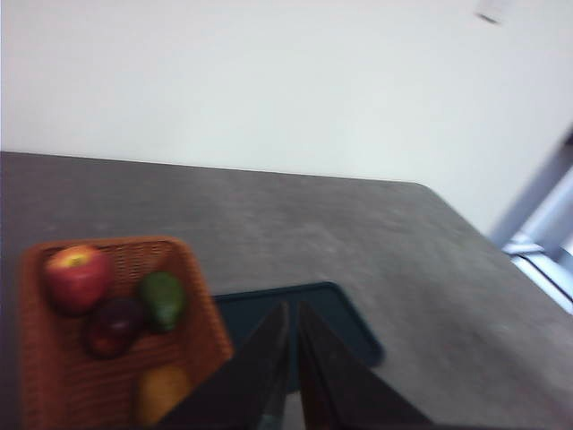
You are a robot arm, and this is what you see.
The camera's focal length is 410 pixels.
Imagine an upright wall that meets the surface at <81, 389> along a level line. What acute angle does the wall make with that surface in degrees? Approximately 89°
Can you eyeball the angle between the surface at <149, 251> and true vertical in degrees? Approximately 16°
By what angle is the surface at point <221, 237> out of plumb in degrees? Approximately 90°
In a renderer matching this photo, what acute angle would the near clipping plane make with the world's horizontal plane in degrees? Approximately 59°
